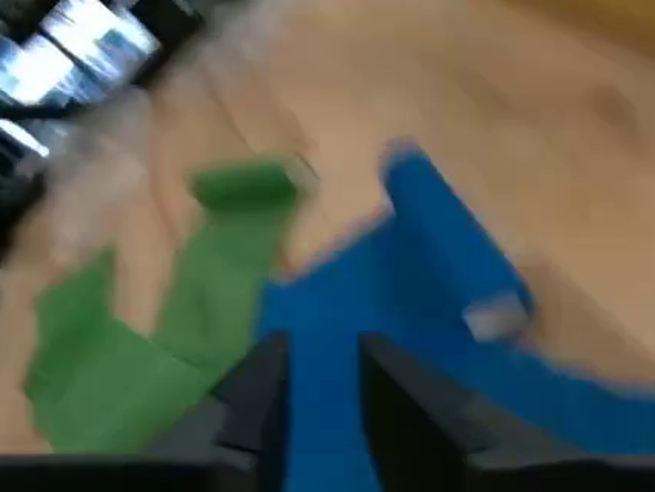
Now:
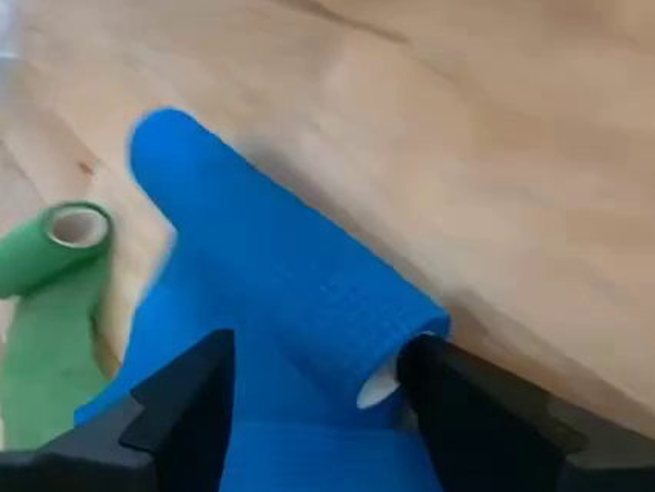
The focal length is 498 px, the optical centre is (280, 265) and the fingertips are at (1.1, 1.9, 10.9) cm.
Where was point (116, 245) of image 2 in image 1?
[308, 192]
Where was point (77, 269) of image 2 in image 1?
[270, 199]
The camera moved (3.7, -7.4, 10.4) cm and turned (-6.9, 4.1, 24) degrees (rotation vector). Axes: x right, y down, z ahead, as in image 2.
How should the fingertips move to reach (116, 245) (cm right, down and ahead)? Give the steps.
Same point in image 1: (308, 192)
Lens distortion: small
Corrected for the turn = (308, 192) rotated by (6.9, -4.1, -24) degrees = (228, 133)
Disparity in x = 228 - 116 = 112 px
Pixels from centre = 228 - 280 = -52 px
Depth = (focal length * move right - pixels from centre * move ahead) / disparity = (498 * 3.7 - (-52) * 10.4) / 112 = (1842.6 - (-540.8)) / 112 = 2383.4 / 112 = 21.3 cm
Right of the camera = (x - centre x) * depth / focal length = (116 - 280) * 21.3 / 498 = -7.0 cm
Down from the camera = (y - centre y) * depth / focal length = (245 - 265) * 21.3 / 498 = -0.9 cm
Offset = (right, down, depth) - fingertips = (-7.0, -0.9, 21.3) - (1.1, 1.9, 10.9) = (-8.1, -2.8, 10.4) cm
Is that point where the fingertips would close? no
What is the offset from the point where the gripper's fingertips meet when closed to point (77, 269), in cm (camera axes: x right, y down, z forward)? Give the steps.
Same point in image 1: (270, 199)
Lens distortion: small
Corrected for the turn = (270, 199) rotated by (6.9, -4.1, -24) degrees = (195, 156)
Disparity in x = 195 - 77 = 118 px
Pixels from centre = 195 - 280 = -85 px
Depth = (focal length * move right - pixels from centre * move ahead) / disparity = (498 * 3.7 - (-85) * 10.4) / 118 = (1842.6 - (-884)) / 118 = 2726.6 / 118 = 23.1 cm
Right of the camera = (x - centre x) * depth / focal length = (77 - 280) * 23.1 / 498 = -9.4 cm
Down from the camera = (y - centre y) * depth / focal length = (269 - 265) * 23.1 / 498 = 0.2 cm
Offset = (right, down, depth) - fingertips = (-9.4, 0.2, 23.1) - (1.1, 1.9, 10.9) = (-10.5, -1.7, 12.2) cm
Is that point where the fingertips would close? no
